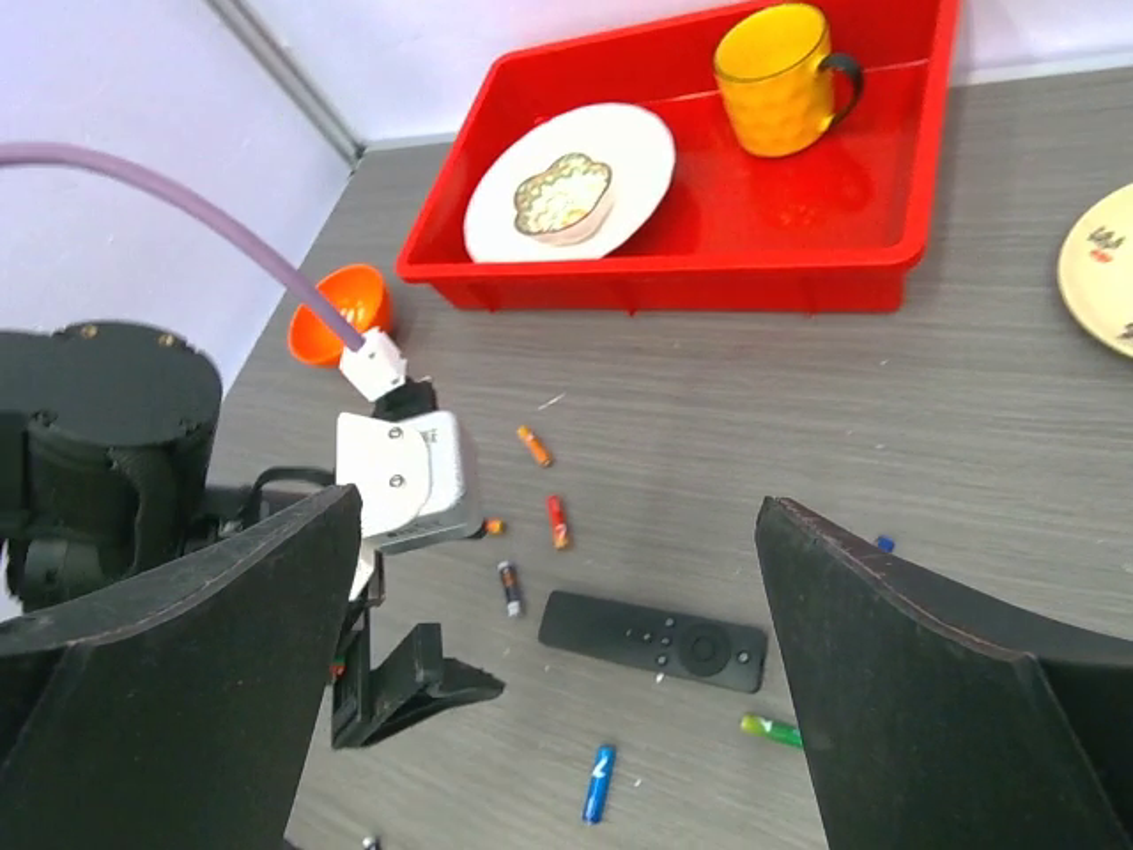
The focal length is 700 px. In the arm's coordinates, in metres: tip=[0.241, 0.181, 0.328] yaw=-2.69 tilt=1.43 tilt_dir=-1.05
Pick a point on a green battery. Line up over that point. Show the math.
Green battery: pixel (785, 734)
Spot straight below the gripper: (802, 716)
Offset right in the picture ≈ -0.010 m
Offset up in the picture ≈ -0.010 m
Picture right, in the arm's axes = (cos(yaw), sin(yaw)) = (cos(-2.69), sin(-2.69)) = (-0.900, -0.436)
Picture up, in the arm's axes = (-sin(yaw), cos(yaw)) = (0.436, -0.900)
Move = offset right * picture right + offset up * picture up = -0.010 * (-0.900, -0.436) + (-0.010) * (0.436, -0.900) = (0.005, 0.013) m
Target = tip + move = (0.241, 0.181) + (0.005, 0.013) = (0.246, 0.194) m
Length of the move = sqrt(0.005^2 + 0.013^2) = 0.014 m
Lined up already (within 0.02 m)? 0.014 < 0.02, so yes
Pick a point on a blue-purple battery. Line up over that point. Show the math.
Blue-purple battery: pixel (604, 760)
Spot straight below the gripper: (802, 716)
Offset right in the picture ≈ -0.120 m
Offset up in the picture ≈ -0.020 m
Picture right, in the arm's axes = (cos(yaw), sin(yaw)) = (cos(-2.69), sin(-2.69)) = (-0.900, -0.436)
Picture up, in the arm's axes = (-sin(yaw), cos(yaw)) = (0.436, -0.900)
Move = offset right * picture right + offset up * picture up = -0.120 * (-0.900, -0.436) + (-0.020) * (0.436, -0.900) = (0.099, 0.070) m
Target = tip + move = (0.241, 0.181) + (0.099, 0.070) = (0.340, 0.251) m
Length of the move = sqrt(0.099^2 + 0.070^2) = 0.121 m
Lined up already (within 0.02 m)? 0.121 >= 0.02, so no
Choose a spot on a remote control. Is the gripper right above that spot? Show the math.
Remote control: pixel (678, 645)
Spot straight below the gripper: (802, 716)
Offset right in the picture ≈ -0.067 m
Offset up in the picture ≈ 0.043 m
Picture right, in the arm's axes = (cos(yaw), sin(yaw)) = (cos(-2.69), sin(-2.69)) = (-0.900, -0.436)
Picture up, in the arm's axes = (-sin(yaw), cos(yaw)) = (0.436, -0.900)
Move = offset right * picture right + offset up * picture up = -0.067 * (-0.900, -0.436) + 0.043 * (0.436, -0.900) = (0.079, -0.009) m
Target = tip + move = (0.241, 0.181) + (0.079, -0.009) = (0.320, 0.172) m
Length of the move = sqrt(0.079^2 + (-0.009)^2) = 0.080 m
Lined up (within 0.02 m)? 0.080 >= 0.02, so no
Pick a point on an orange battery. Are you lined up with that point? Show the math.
Orange battery: pixel (560, 535)
Spot straight below the gripper: (802, 716)
Offset right in the picture ≈ -0.149 m
Offset up in the picture ≈ 0.130 m
Picture right, in the arm's axes = (cos(yaw), sin(yaw)) = (cos(-2.69), sin(-2.69)) = (-0.900, -0.436)
Picture up, in the arm's axes = (-sin(yaw), cos(yaw)) = (0.436, -0.900)
Move = offset right * picture right + offset up * picture up = -0.149 * (-0.900, -0.436) + 0.130 * (0.436, -0.900) = (0.191, -0.052) m
Target = tip + move = (0.241, 0.181) + (0.191, -0.052) = (0.432, 0.129) m
Length of the move = sqrt(0.191^2 + (-0.052)^2) = 0.198 m
Lined up (within 0.02 m)? 0.198 >= 0.02, so no
